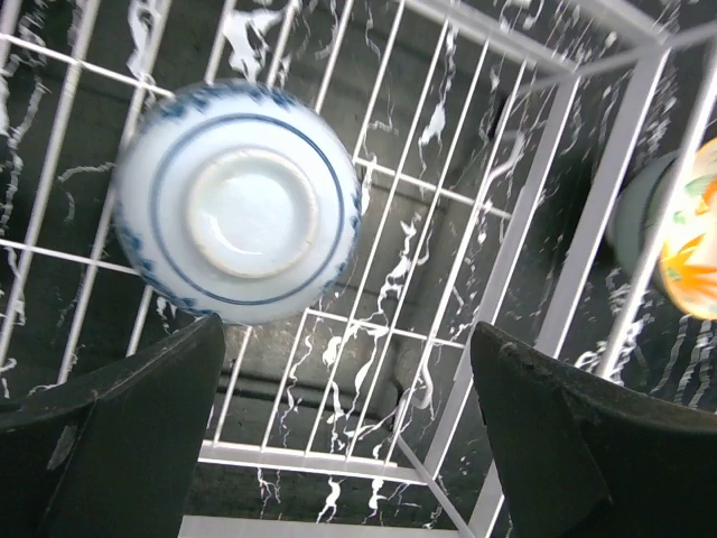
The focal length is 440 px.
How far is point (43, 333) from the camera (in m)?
0.240
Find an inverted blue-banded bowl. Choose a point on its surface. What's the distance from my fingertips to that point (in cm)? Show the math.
Where the fingertips would meet: pixel (344, 328), depth ≈ 14.9 cm
Inverted blue-banded bowl: pixel (238, 215), depth ≈ 16.5 cm
Forward = object depth − fingertip depth = 16.5 − 14.9 = 1.6 cm
Right of the fingertips ≈ -4.0 cm
Down from the fingertips ≈ -4.0 cm
Straight-line distance = √(forward² + right² + down²) = √(1.6² + (-4.0)² + (-4.0)²) = 5.9 cm
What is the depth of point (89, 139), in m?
0.231
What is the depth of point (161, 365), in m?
0.101
